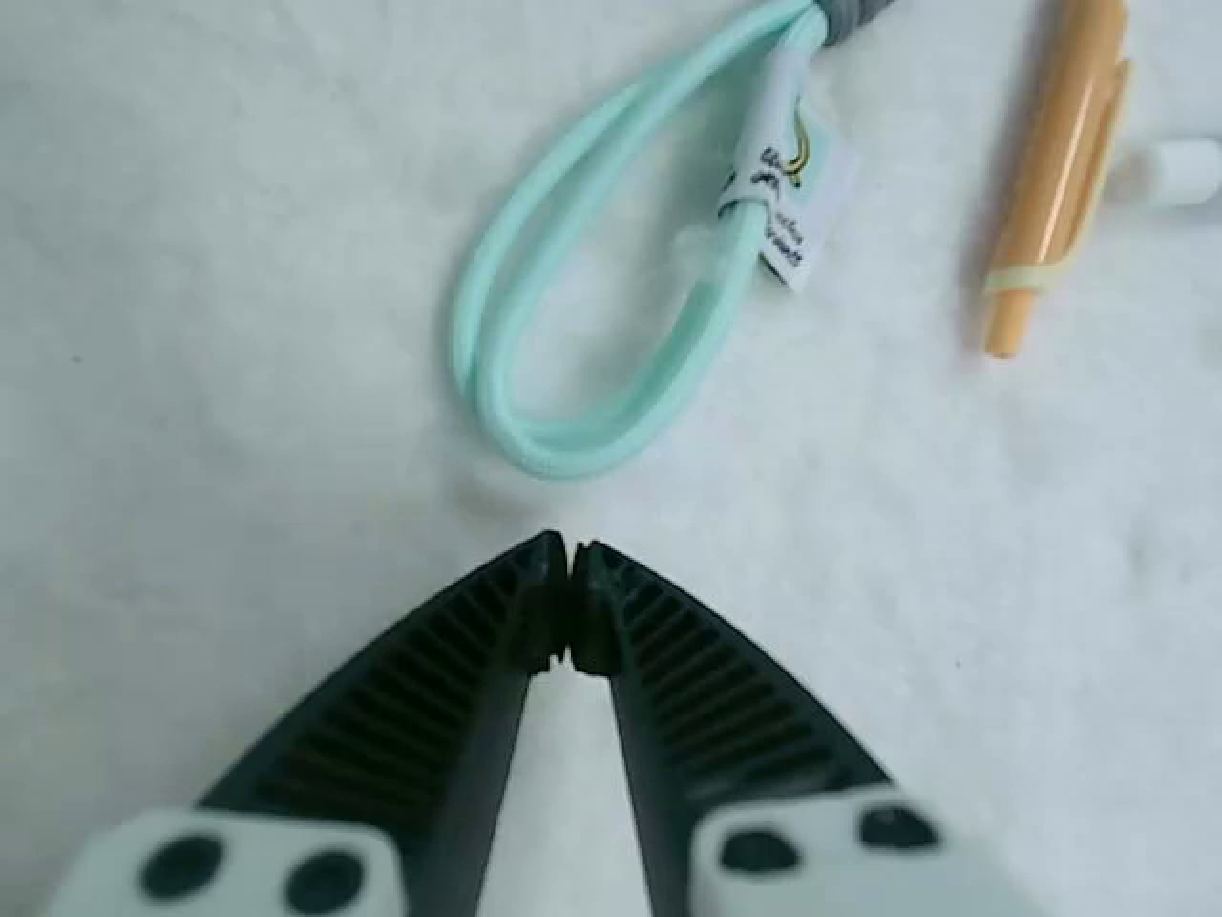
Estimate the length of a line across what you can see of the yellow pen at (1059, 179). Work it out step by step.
Real size ≈ 1.7 cm
Edges: (1013, 166), (1099, 190)
Apparent size = √((1099 − 1013)² + (190 − 166)²) = 89 px
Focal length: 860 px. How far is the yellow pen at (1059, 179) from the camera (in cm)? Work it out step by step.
Depth = focal length × real size / apparent size = 860 × 1.7 / 89 = 16.4 cm
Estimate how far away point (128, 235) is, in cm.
14.9
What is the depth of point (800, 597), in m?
0.167
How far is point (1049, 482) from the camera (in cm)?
17.2
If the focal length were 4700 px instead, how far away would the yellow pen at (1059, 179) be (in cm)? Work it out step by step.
Depth = focal length × real size / apparent size = 4700 × 1.7 / 89 = 89.8 cm
